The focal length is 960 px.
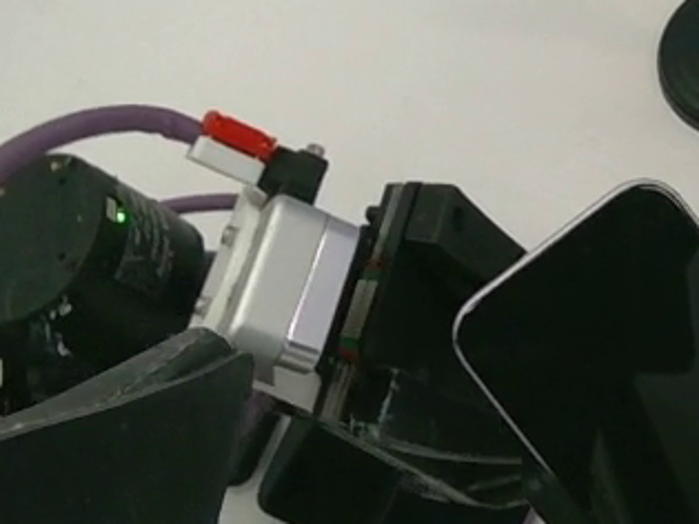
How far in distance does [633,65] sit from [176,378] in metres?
0.48

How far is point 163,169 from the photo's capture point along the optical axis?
65.9 centimetres

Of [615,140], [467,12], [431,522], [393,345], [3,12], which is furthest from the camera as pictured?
[3,12]

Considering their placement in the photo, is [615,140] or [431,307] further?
[615,140]

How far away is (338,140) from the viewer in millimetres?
613

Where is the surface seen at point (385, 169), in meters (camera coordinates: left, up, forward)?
(-0.023, 0.056, 0.591)

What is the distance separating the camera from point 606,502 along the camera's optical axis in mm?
242

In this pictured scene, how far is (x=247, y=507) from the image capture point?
21.19 inches

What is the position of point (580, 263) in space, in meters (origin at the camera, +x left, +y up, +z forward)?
(-0.058, 0.000, 0.235)

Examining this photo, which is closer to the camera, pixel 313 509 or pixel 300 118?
pixel 313 509

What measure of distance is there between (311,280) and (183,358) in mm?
166

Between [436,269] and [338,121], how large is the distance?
1.086ft

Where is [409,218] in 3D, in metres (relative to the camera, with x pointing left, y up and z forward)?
(-0.020, 0.014, 0.303)

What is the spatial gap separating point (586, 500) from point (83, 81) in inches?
22.60

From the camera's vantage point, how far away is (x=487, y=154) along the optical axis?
0.57m

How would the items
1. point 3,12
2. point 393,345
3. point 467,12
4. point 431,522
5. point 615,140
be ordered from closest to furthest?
point 393,345 → point 431,522 → point 615,140 → point 467,12 → point 3,12

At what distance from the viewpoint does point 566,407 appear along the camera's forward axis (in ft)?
0.79

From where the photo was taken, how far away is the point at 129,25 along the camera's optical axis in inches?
28.78

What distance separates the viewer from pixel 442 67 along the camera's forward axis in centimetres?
60.6

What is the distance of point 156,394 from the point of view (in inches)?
4.64

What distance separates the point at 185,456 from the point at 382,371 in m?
0.17

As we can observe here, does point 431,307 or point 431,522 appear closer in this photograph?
point 431,307

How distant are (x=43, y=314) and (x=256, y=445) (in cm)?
26.4
